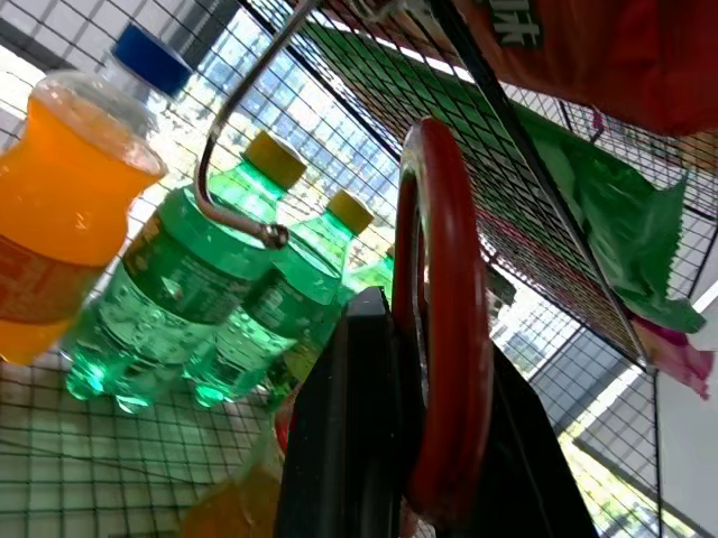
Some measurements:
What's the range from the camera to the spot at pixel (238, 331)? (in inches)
Close to 10.7 in.
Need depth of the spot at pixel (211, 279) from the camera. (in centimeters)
Estimated at 20.6 cm.
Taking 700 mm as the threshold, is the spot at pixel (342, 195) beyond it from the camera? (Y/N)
N.
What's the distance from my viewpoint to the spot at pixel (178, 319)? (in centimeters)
Estimated at 21.0 cm.
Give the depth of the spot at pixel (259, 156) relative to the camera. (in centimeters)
Close to 21.6 cm.
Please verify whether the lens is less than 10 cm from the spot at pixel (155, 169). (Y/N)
N.
